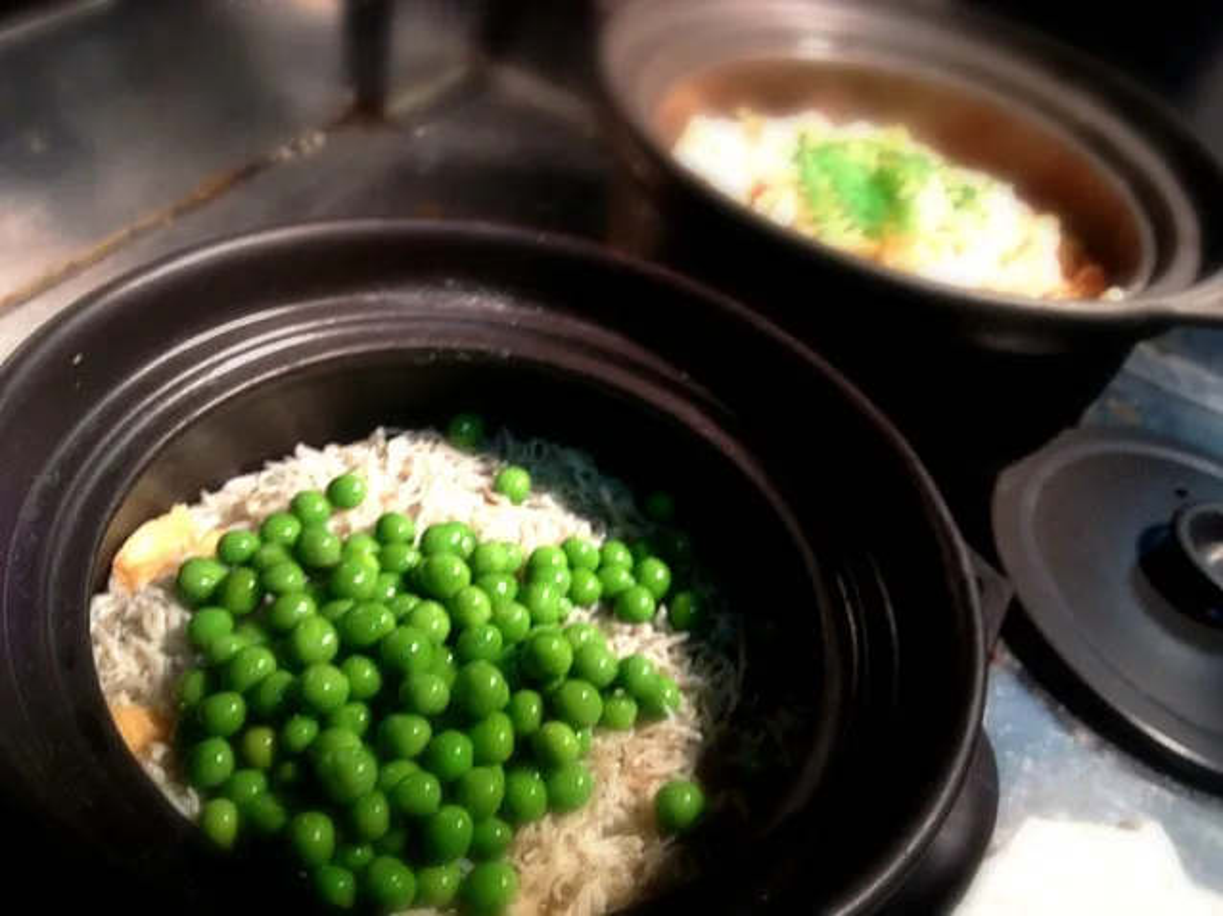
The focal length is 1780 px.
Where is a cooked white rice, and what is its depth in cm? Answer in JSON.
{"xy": [938, 223], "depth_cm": 42.7}
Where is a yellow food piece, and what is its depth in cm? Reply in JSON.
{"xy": [160, 549], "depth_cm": 37.5}
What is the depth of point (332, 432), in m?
0.403
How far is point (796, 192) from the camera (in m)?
0.431
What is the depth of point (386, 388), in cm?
39.7
